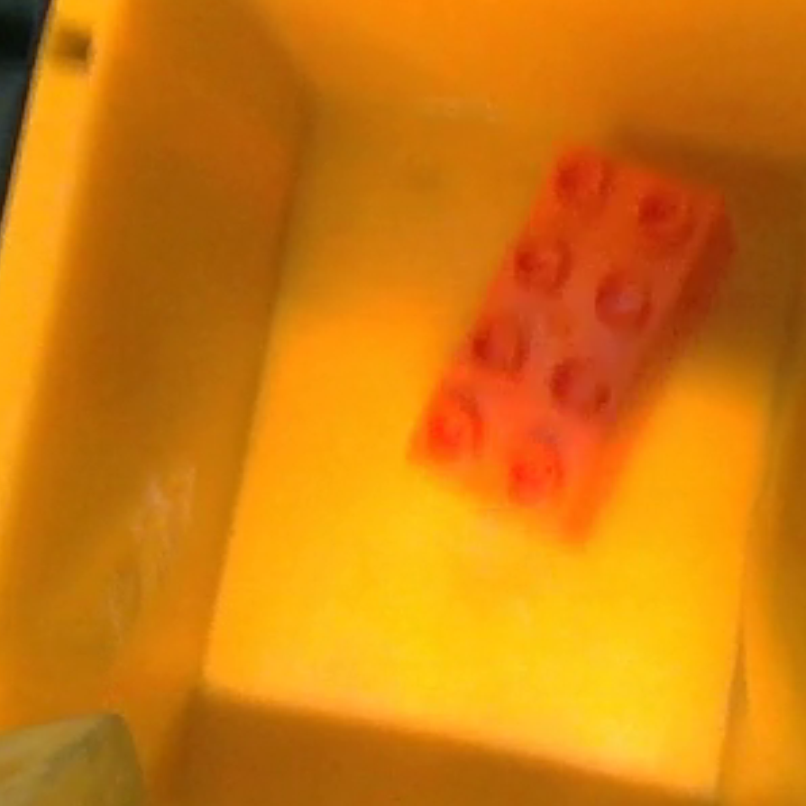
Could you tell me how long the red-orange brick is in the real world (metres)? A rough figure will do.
0.06 m
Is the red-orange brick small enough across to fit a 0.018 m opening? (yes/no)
No
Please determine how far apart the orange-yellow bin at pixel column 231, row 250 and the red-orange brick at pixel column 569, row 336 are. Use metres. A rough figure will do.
0.06 m
